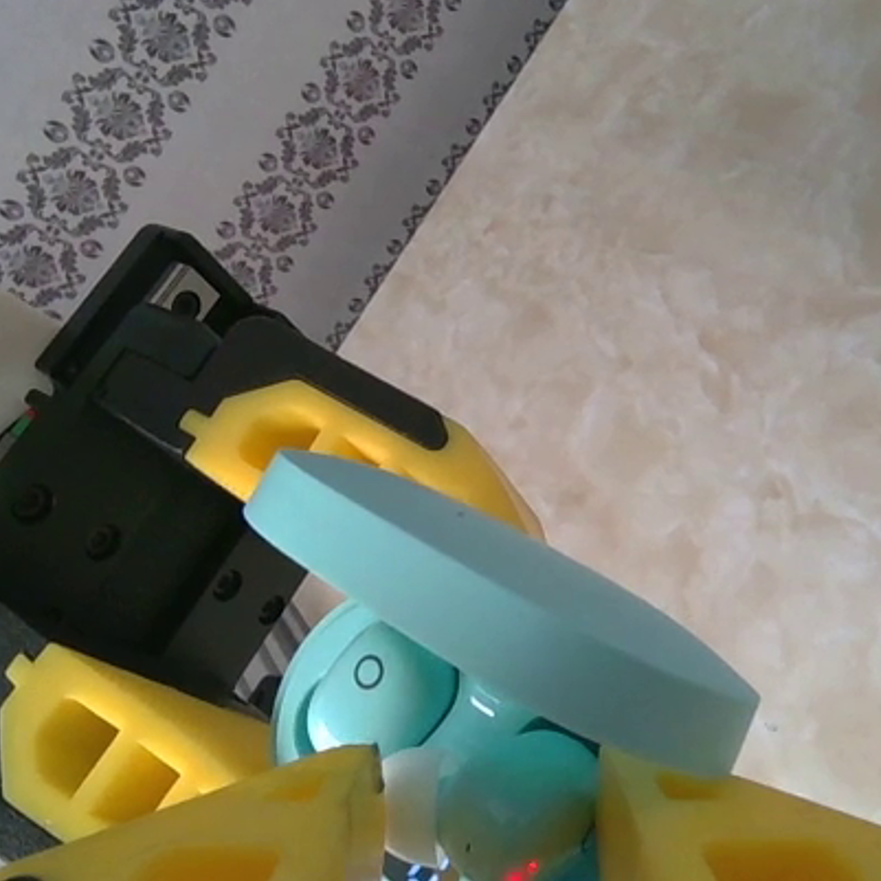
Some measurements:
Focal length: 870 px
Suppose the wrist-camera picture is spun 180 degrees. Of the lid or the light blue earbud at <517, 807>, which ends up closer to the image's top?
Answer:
The light blue earbud
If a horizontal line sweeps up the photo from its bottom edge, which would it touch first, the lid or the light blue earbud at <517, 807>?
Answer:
The light blue earbud
